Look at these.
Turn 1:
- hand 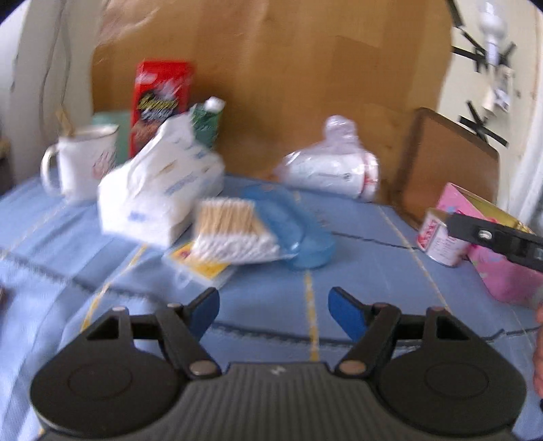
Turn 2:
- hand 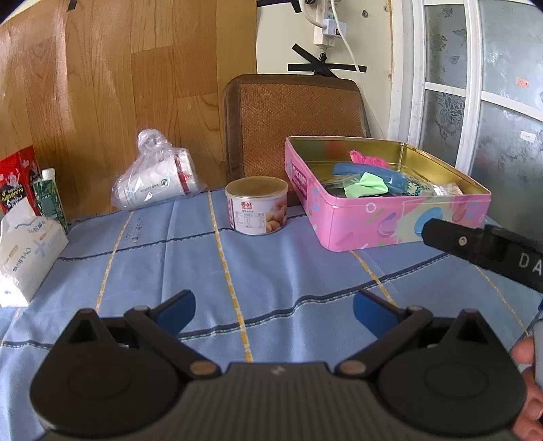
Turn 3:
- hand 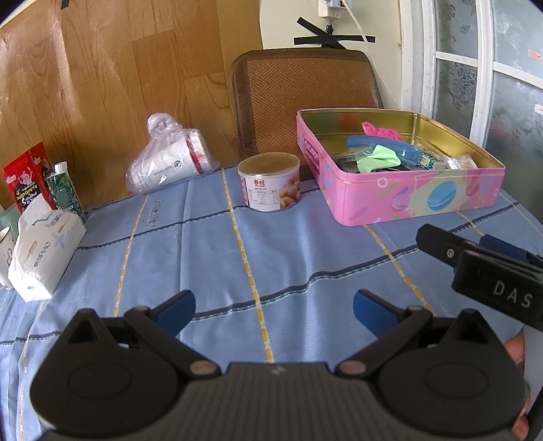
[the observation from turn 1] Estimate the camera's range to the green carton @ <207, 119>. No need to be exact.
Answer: roughly 343 millimetres
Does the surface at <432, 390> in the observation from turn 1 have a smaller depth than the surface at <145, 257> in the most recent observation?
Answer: yes
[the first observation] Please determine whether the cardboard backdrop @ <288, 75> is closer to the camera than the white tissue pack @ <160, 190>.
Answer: no
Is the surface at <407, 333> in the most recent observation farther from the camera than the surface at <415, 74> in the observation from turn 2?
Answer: no
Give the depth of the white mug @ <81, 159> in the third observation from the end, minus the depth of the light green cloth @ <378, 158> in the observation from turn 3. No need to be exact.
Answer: -115 millimetres
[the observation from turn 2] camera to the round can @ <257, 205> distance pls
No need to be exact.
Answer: roughly 302 millimetres
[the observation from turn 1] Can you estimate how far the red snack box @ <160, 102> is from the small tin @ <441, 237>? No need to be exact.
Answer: roughly 442 millimetres
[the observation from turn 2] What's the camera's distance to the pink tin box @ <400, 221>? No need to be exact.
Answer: roughly 277 millimetres
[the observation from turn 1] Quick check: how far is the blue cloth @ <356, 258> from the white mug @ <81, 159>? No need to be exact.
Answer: roughly 340 millimetres
